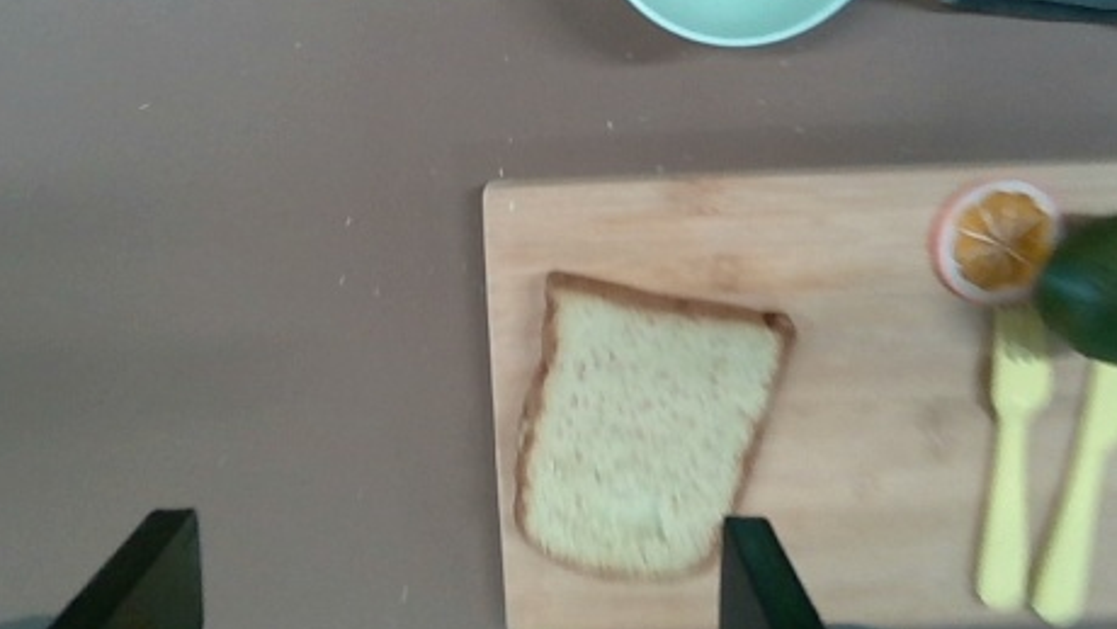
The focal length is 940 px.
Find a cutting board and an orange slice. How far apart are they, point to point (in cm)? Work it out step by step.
Cutting board: pixel (872, 452), depth ≈ 45.8 cm
Orange slice: pixel (996, 231), depth ≈ 42.5 cm
Offset in the image plane ≈ 11.8 cm
Depth offset = 45.8 - 42.5 = 3.3 cm
Straight-line distance = √(offset in the image plane² + depth offset²) = √(11.8² + 3.3²) = 12.3 cm
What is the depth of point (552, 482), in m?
0.45
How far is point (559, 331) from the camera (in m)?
0.43
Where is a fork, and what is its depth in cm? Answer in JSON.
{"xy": [1023, 372], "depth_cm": 43.9}
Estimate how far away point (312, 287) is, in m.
0.45
